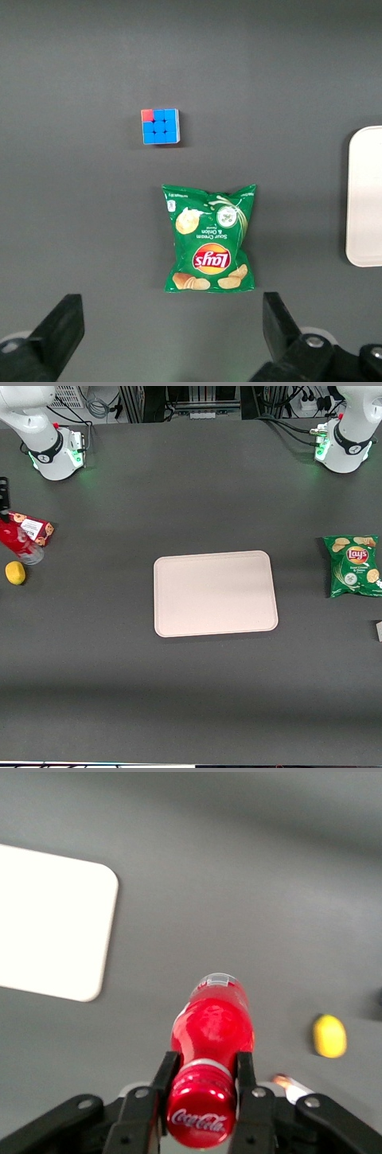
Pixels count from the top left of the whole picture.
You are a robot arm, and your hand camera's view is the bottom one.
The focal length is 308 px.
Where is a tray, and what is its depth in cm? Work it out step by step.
Location: (37, 927)
Opposite edges: (19, 989), (44, 853)
Apparent size = √((44 - 19)² + (989 - 853)²) = 138 px
Actual size ≈ 25.9 cm
Distance = focal length × actual size / apparent size = 308 × 25.9 / 138 = 57.8 cm
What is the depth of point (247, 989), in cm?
58.1
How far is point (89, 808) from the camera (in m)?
0.563
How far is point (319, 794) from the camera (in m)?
0.571
